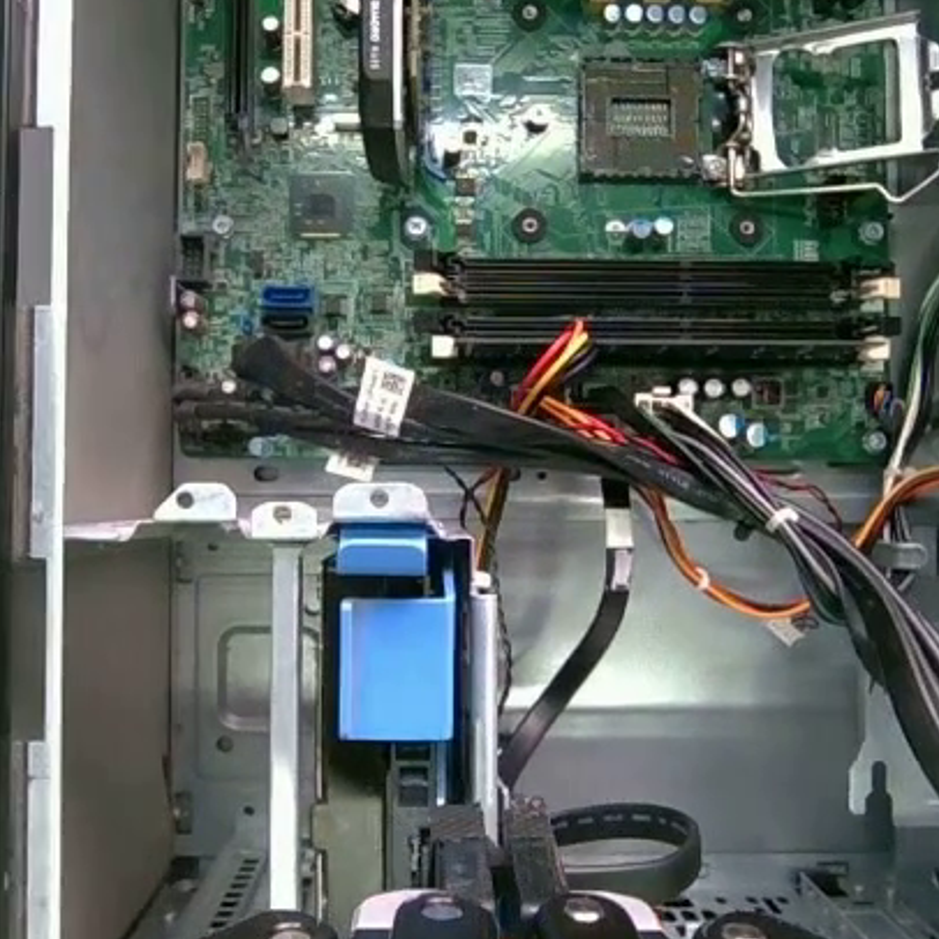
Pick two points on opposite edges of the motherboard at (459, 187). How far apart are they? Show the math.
Physical size ≈ 21.1 cm
Endpoints: (181, 187), (799, 187)
Size in the image = 799 - 181 = 618 px
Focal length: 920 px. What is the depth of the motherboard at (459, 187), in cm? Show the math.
Depth = focal length × physical size / size in the image = 920 × 21.1 / 618 = 31.4 cm
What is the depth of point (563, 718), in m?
0.326
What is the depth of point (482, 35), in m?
0.315
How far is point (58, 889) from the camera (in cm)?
15.9
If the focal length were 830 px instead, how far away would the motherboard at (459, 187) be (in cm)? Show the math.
Depth = focal length × physical size / size in the image = 830 × 21.1 / 618 = 28.3 cm
